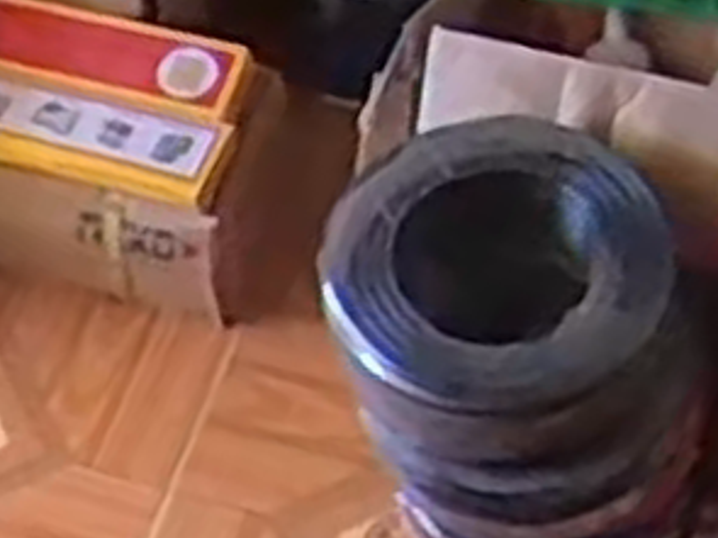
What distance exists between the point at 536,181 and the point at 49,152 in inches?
16.65

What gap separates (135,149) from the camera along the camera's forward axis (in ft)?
4.54

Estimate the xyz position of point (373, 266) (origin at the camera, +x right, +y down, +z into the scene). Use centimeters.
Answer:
(0.9, -0.2, 113.7)

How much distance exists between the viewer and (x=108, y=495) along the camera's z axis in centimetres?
137.8

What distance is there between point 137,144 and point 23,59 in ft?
0.49

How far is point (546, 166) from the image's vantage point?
1160 mm

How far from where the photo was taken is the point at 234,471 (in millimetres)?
1391

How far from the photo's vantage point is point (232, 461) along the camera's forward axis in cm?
139.5

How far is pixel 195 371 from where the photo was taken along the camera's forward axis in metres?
1.44

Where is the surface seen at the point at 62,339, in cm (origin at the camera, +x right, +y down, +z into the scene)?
(-25.2, 6.0, 147.0)

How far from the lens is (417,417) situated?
110.3cm

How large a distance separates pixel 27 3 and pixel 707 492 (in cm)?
68.6

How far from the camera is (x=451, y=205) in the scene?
1170 mm

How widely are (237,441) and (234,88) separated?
291 mm

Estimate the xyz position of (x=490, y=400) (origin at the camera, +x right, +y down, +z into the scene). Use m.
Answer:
(0.080, 0.080, 1.077)

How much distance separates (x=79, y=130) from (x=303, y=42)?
265 mm

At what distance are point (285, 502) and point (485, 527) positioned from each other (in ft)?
0.89

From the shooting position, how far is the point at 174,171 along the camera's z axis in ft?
4.51
